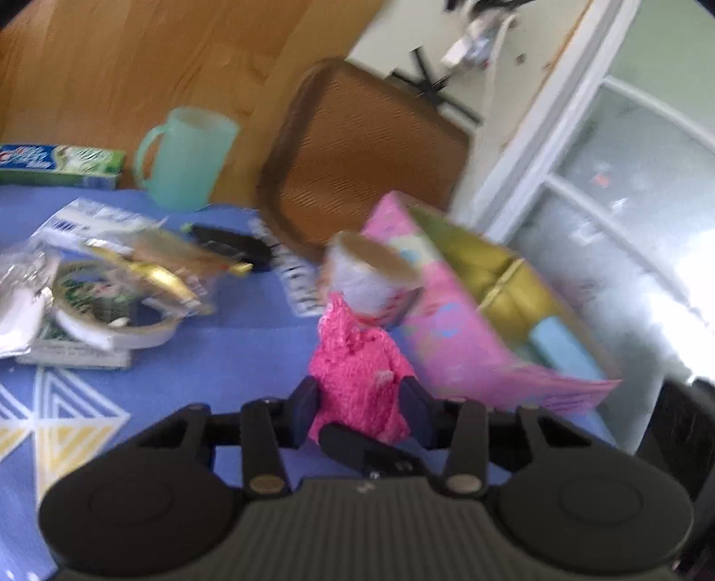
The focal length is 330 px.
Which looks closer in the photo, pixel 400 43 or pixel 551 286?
pixel 400 43

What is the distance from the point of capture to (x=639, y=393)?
1.275 ft

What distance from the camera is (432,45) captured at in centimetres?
40.4

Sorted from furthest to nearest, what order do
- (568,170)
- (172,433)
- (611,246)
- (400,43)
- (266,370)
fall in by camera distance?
1. (568,170)
2. (611,246)
3. (400,43)
4. (266,370)
5. (172,433)

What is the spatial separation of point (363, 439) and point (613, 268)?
1.818 ft

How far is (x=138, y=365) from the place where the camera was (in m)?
0.153

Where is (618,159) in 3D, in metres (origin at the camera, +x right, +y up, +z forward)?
(0.476, 0.250, 0.438)

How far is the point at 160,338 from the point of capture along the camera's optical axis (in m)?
0.153

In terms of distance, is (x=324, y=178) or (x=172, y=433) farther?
(x=324, y=178)

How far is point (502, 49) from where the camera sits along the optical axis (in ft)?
1.468

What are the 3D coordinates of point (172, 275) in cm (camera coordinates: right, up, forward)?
(-9.8, 0.9, 15.7)

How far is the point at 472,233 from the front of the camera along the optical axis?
1.666 ft

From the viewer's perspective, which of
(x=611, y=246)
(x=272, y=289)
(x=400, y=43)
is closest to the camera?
(x=272, y=289)

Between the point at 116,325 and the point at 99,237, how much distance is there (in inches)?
4.19

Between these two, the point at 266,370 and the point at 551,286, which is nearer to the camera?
the point at 266,370

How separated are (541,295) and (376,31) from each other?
483mm

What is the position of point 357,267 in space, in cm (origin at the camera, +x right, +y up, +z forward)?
(0.0, 1.8, 25.5)

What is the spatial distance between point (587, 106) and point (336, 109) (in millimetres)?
504

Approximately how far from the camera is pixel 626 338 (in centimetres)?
42.3

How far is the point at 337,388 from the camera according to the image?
0.146m

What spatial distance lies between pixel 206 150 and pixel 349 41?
24.7 centimetres

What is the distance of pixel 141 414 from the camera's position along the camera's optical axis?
0.133 m

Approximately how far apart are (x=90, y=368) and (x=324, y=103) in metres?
0.395
